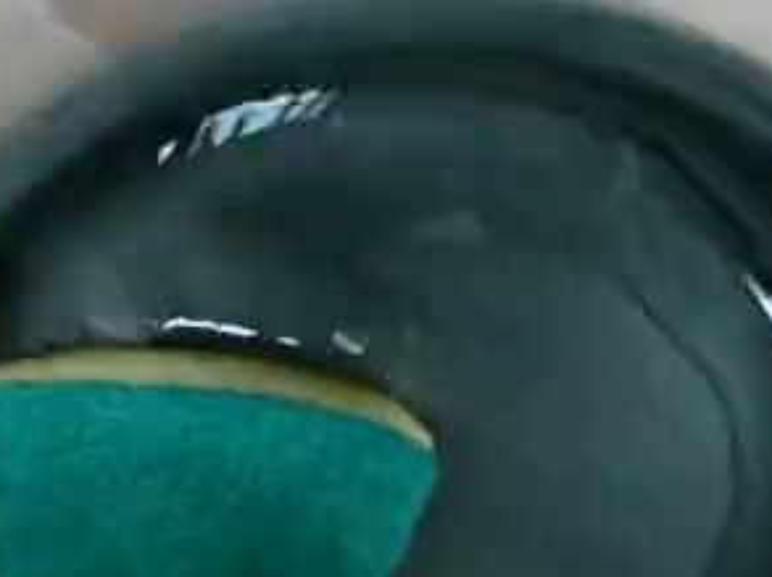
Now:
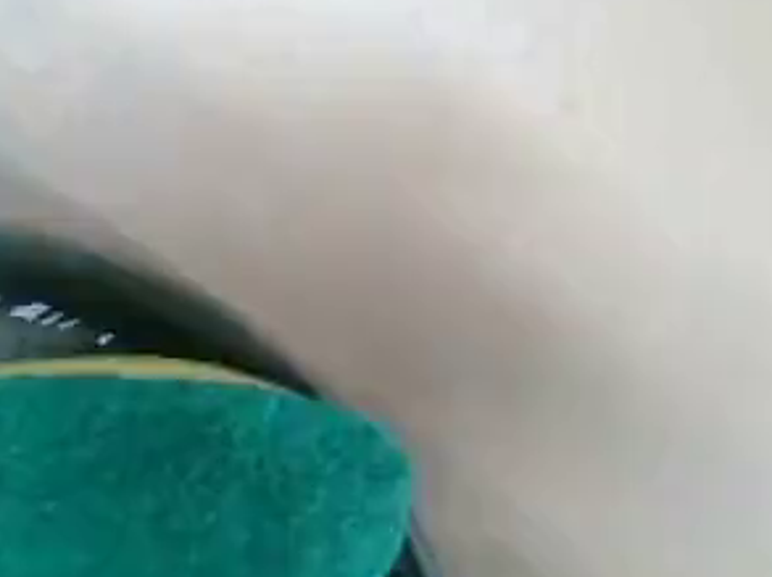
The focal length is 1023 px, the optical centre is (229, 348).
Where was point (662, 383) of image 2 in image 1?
out of view
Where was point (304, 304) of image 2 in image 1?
[736, 37]
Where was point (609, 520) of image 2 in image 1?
out of view
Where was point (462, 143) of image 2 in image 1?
out of view
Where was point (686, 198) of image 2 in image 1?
out of view
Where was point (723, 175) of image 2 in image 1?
out of view
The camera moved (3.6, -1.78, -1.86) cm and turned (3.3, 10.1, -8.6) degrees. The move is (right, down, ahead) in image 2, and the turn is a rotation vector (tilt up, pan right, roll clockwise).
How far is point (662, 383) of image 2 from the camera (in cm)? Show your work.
Same point in image 1: out of view, so can't triangulate
Depth ≈ 16.8 cm
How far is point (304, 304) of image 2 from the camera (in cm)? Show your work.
Same point in image 1: (736, 37)
Lens distortion: small
Corrected for the turn = (736, 37) rotated by (-3.3, -10.1, 8.6) degrees = (555, 179)
Shift in x = 555 − 304 = 251 px
Pixels from centre = 555 − 229 = 326 px
Depth = (focal length × move right − pixels from centre × move ahead) ÷ shift = (1023 × 3.6 − 326 × (-1.86)) ÷ 251 = (3682.8 − (-606.36)) ÷ 251 = 4289.16 ÷ 251 = 17.1 cm
